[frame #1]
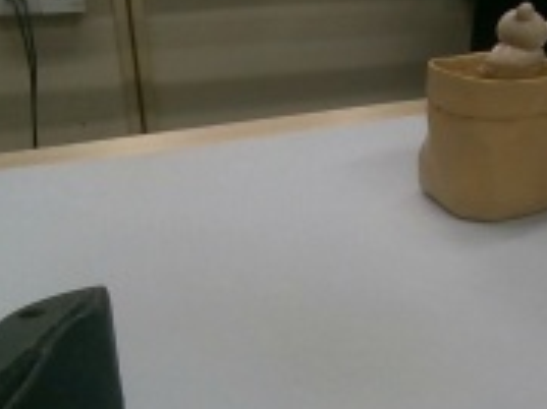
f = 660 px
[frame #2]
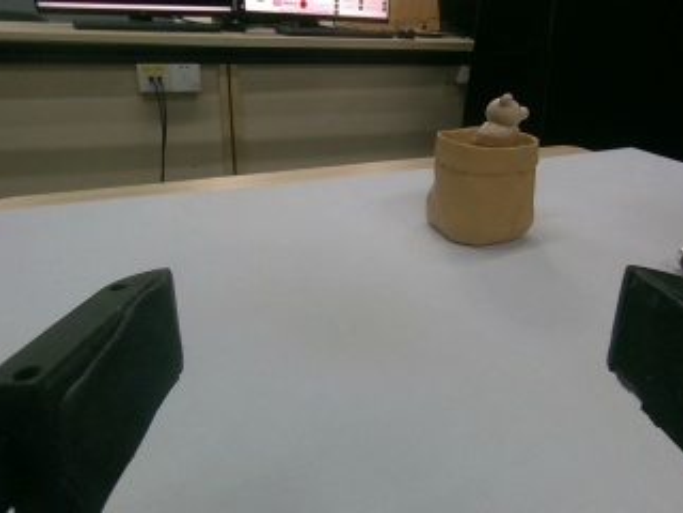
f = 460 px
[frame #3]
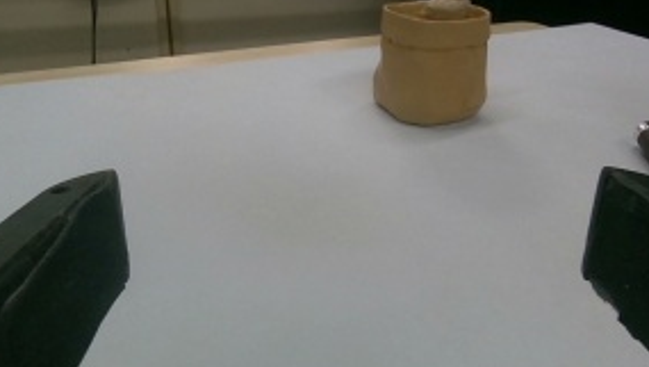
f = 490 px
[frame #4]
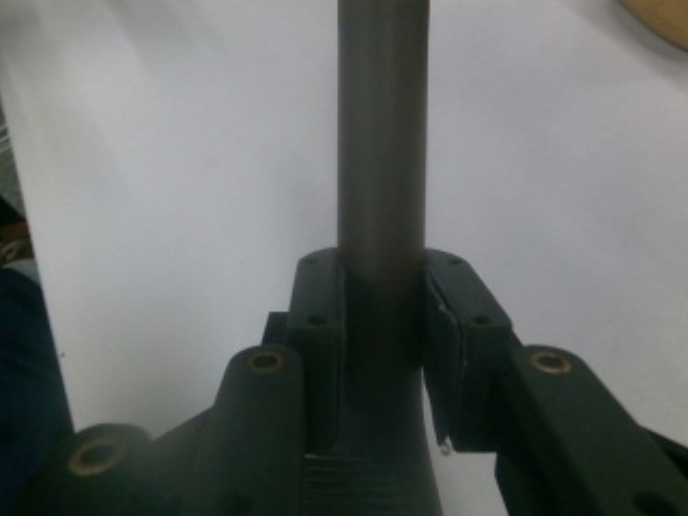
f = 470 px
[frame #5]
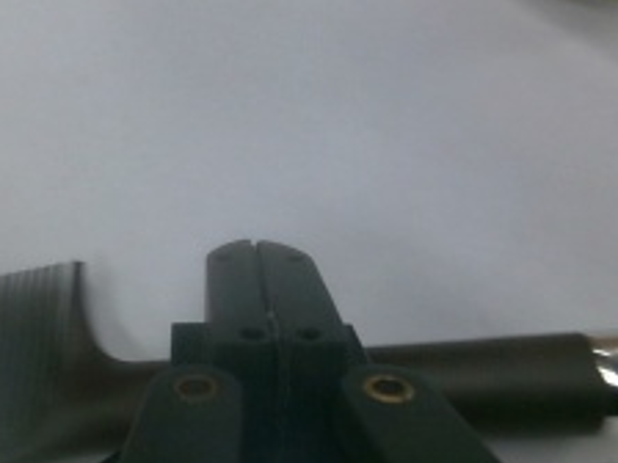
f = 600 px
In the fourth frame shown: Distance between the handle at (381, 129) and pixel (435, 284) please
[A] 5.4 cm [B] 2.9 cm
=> B
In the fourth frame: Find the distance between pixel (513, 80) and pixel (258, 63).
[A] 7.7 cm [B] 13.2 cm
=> B
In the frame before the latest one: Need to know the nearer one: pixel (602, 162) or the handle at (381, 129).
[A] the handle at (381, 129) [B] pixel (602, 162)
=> A
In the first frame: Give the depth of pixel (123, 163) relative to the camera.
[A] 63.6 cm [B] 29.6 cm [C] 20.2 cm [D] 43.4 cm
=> D
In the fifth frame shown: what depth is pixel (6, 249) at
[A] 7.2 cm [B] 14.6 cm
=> B
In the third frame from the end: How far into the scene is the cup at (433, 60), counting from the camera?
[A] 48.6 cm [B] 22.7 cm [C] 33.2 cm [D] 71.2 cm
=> C
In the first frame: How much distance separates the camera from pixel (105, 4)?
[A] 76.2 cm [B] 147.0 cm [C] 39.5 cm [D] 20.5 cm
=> B
